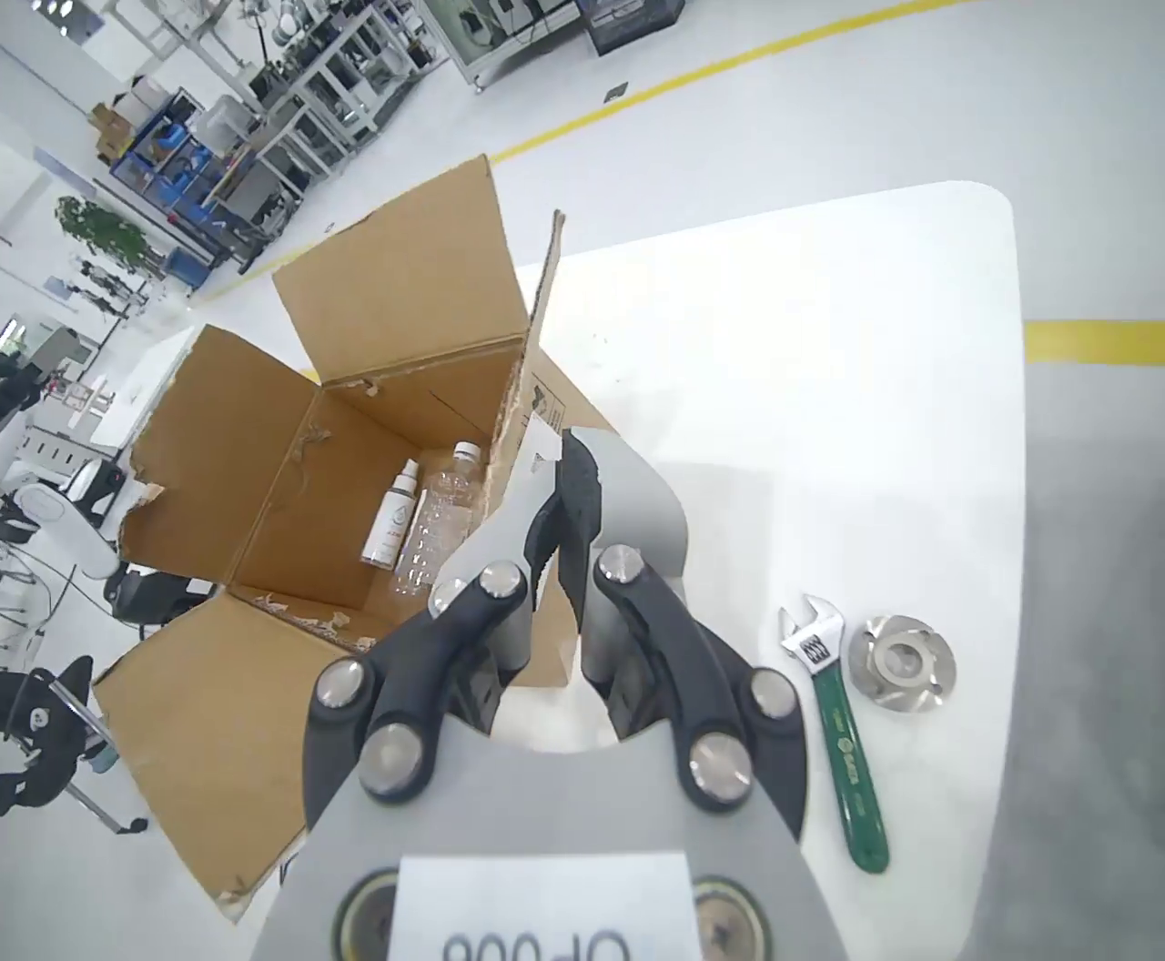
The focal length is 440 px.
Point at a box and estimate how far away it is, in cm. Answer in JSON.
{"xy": [272, 436], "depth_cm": 44.2}
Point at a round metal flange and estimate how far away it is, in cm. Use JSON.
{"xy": [903, 661], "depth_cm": 24.2}
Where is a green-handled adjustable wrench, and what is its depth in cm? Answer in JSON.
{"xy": [834, 726], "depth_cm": 25.3}
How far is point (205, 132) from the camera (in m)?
4.174
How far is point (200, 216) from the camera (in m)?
4.979
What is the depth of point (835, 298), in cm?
37.2
